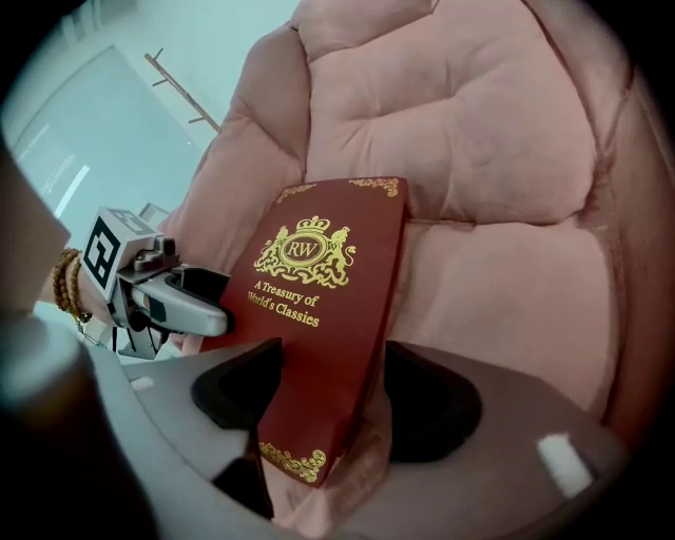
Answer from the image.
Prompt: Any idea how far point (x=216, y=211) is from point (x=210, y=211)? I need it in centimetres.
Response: 1.0 centimetres

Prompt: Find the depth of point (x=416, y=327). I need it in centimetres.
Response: 11.0 centimetres

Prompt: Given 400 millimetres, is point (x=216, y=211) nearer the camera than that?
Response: Yes

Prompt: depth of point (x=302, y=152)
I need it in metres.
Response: 0.243 metres

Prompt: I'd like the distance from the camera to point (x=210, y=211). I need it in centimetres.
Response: 19.5 centimetres

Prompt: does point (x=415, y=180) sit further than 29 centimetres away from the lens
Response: No

